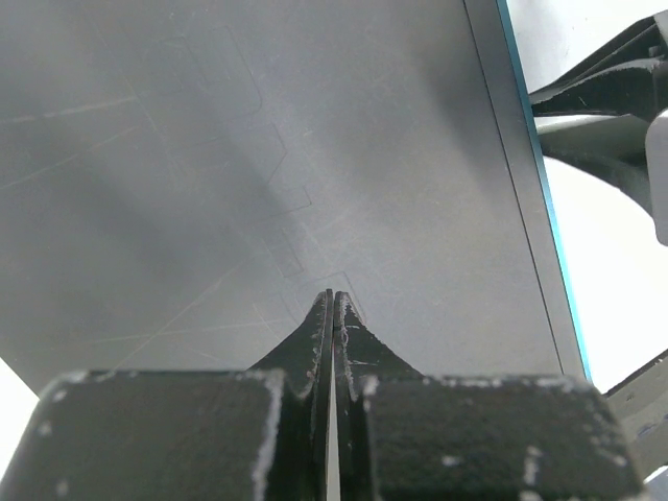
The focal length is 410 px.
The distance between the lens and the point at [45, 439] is 3.1 centimeters.
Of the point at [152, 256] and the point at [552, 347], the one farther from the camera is the point at [552, 347].
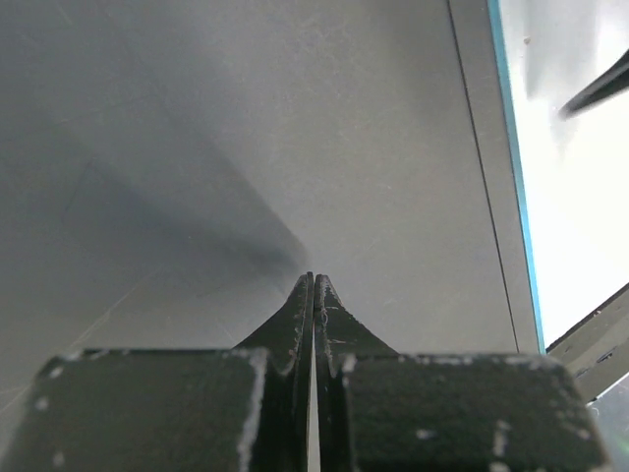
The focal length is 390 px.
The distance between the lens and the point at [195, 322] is 15.8 centimeters.
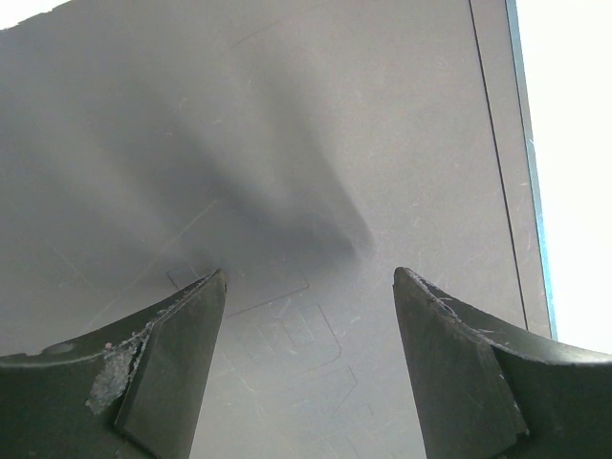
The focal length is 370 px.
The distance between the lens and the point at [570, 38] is 16.2 centimeters.
